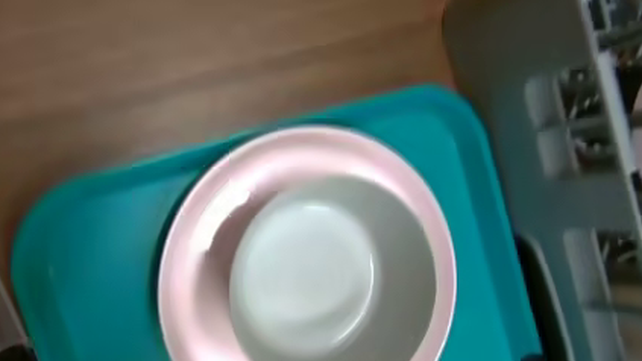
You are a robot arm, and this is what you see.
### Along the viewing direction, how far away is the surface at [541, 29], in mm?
298 mm

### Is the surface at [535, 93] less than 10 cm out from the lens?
no

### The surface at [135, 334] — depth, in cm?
26.7 cm

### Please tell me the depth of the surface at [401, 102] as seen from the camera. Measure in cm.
33.4 cm

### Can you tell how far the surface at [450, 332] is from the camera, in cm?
34.5 cm

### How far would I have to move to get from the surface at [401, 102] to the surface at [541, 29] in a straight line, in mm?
89 mm

